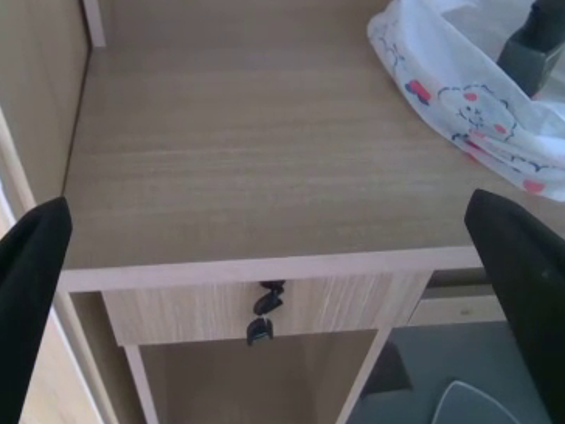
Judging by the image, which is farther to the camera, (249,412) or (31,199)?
(249,412)

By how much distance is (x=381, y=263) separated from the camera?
1.408ft

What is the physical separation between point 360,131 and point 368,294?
16.3 cm

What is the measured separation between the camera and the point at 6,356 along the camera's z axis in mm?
87

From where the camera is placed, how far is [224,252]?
406mm

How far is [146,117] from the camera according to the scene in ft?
1.681

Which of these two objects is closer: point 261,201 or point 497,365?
point 261,201

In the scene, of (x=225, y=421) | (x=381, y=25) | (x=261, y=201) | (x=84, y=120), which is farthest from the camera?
(x=225, y=421)

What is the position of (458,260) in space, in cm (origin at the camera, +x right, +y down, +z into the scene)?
(14.4, 4.1, 43.9)

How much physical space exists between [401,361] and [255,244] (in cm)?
84.5

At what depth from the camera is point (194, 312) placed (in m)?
0.472

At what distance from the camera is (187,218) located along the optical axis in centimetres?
42.6

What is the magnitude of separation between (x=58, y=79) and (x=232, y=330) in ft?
0.948

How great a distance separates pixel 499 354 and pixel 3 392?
1.260 meters

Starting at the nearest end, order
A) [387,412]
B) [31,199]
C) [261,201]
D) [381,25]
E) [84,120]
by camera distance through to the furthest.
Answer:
[31,199] < [261,201] < [84,120] < [381,25] < [387,412]

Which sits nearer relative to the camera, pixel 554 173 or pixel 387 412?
pixel 554 173

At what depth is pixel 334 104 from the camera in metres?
0.553

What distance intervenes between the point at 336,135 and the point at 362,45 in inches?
7.17

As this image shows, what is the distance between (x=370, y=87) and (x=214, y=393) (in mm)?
607

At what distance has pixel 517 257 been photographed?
11.5 centimetres

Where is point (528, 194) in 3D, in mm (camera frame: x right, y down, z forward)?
(217, -14, 483)

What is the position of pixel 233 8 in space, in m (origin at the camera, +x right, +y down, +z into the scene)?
(-0.066, -0.270, 0.683)

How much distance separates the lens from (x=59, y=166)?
16.98 inches
